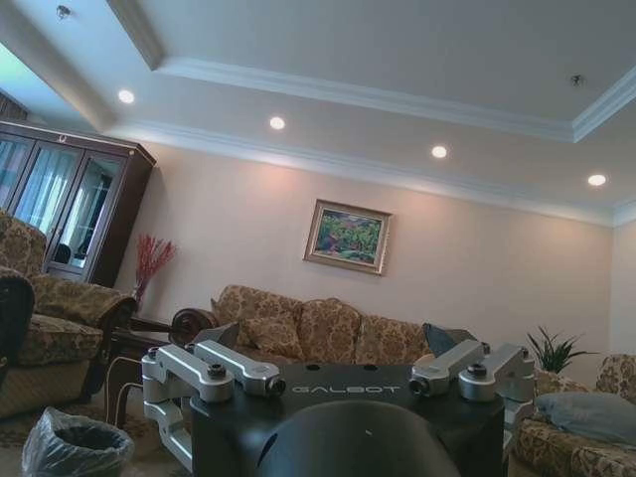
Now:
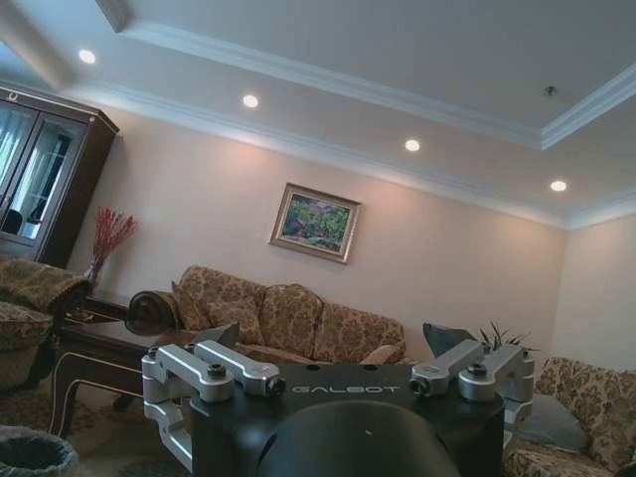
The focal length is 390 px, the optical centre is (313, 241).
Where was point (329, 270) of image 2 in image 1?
[365, 283]
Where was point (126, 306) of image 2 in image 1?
[169, 324]
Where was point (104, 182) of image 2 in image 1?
[144, 211]
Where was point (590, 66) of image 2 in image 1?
[617, 49]
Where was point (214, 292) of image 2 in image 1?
[252, 309]
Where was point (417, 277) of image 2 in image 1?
[456, 285]
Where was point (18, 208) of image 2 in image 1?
[68, 239]
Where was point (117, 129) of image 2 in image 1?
[154, 161]
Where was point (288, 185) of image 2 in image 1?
[318, 201]
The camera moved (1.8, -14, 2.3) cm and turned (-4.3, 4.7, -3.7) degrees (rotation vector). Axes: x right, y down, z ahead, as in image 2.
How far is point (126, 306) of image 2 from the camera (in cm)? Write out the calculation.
Same point in image 1: (169, 324)
Lens distortion: small
With the camera's turn undone = (169, 324) rotated by (4.3, -4.7, 3.7) degrees = (129, 286)
Shift in y = 286 − 306 = -20 px
Pixels from centre = 286 − 241 = 45 px
Depth = (focal length × move down − pixels from centre × move ahead) / shift = (390 × (-14) − 45 × 2.3) / (-20) = (-5460 − 103.5) / (-20) = -5563.5 / (-20) = 278.2 cm
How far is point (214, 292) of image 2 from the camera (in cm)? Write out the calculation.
Same point in image 1: (252, 309)
Lens distortion: small
With the camera's turn undone = (252, 309) rotated by (4.3, -4.7, 3.7) degrees = (216, 275)
Shift in y = 275 − 292 = -17 px
Pixels from centre = 275 − 241 = 34 px
Depth = (focal length × move down − pixels from centre × move ahead) / shift = (390 × (-14) − 34 × 2.3) / (-17) = (-5460 − 78.2) / (-17) = -5538.2 / (-17) = 325.8 cm
